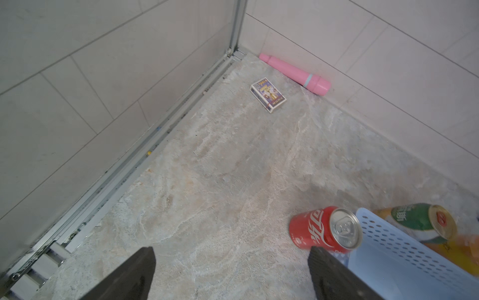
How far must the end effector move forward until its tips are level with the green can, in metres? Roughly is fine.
~0.15 meters
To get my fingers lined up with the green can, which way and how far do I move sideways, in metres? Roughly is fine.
Right: 0.33 meters
